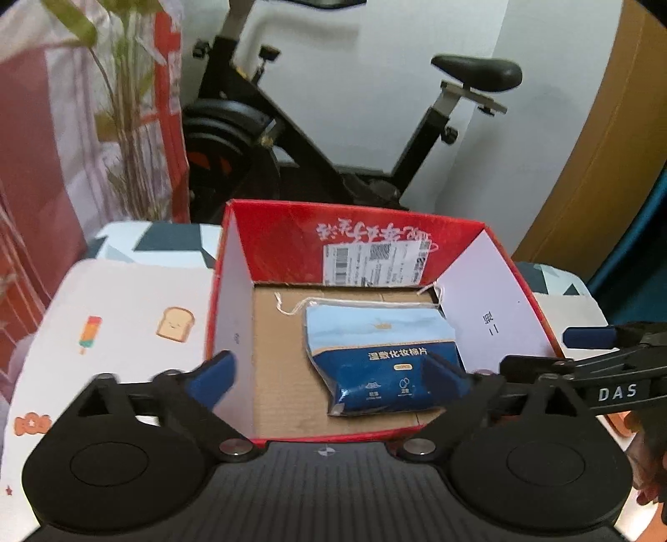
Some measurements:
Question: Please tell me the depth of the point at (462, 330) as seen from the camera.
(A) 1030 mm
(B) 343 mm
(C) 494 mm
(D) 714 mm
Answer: (B)

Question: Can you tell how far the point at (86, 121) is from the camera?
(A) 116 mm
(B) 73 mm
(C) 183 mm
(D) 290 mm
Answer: (D)

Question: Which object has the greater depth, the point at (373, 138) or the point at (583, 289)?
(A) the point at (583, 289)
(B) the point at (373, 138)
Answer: (B)

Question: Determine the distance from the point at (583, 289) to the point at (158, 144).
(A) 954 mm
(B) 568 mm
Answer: (A)

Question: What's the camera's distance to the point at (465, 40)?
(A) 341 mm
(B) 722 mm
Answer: (B)

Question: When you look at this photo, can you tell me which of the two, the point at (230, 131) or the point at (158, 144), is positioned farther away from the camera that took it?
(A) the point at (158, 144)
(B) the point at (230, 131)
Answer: (B)

